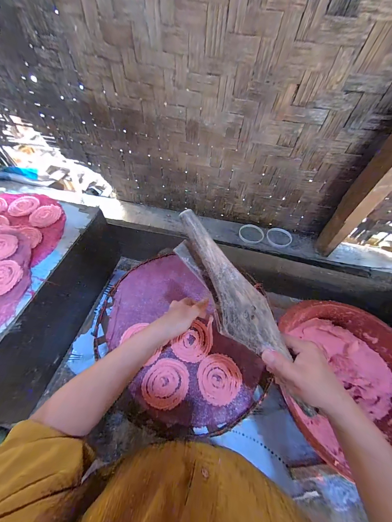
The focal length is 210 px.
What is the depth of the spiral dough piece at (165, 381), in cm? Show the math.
Edge pixels: (165, 358), (165, 410)
Physical size ~ 9.8 cm
Size in the image = 410 - 358 = 52 px
Distance = focal length * physical size / size in the image = 210 * 9.8 / 52 = 39.6 cm
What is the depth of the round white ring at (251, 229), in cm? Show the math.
Edge pixels: (238, 234), (264, 234)
Physical size ~ 9.6 cm
Size in the image = 264 - 238 = 26 px
Distance = focal length * physical size / size in the image = 210 * 9.6 / 26 = 77.5 cm
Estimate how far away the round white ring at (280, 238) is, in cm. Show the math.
Edge pixels: (265, 237), (292, 237)
Physical size ~ 9.7 cm
Size in the image = 292 - 265 = 27 px
Distance = focal length * physical size / size in the image = 210 * 9.7 / 27 = 75.4 cm
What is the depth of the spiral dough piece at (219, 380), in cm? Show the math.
Edge pixels: (219, 353), (219, 406)
Physical size ~ 10.1 cm
Size in the image = 406 - 353 = 53 px
Distance = focal length * physical size / size in the image = 210 * 10.1 / 53 = 40.0 cm
